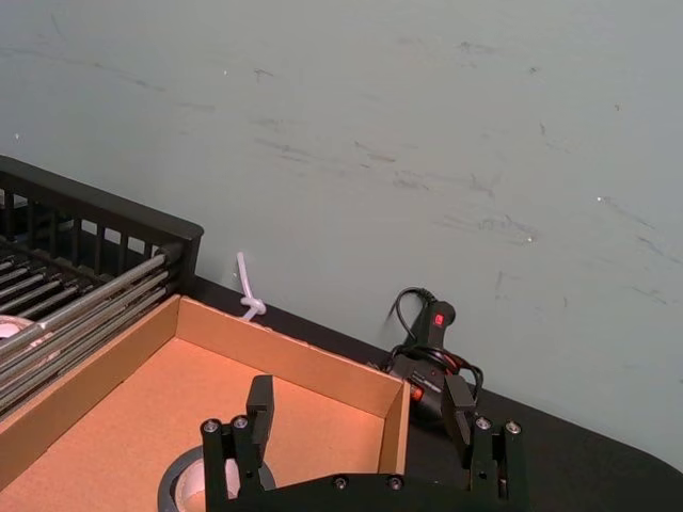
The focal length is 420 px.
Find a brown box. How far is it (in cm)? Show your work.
Pixel: (91, 445)
Endpoints: (27, 404), (408, 404)
Size in pixels = 408 - 27 = 381 px
True size: about 22.6 cm
Distance = focal length * true size / size in pixels = 420 * 22.6 / 381 = 24.9 cm
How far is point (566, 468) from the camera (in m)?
0.341
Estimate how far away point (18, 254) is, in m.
0.369
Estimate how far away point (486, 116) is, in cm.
34.5
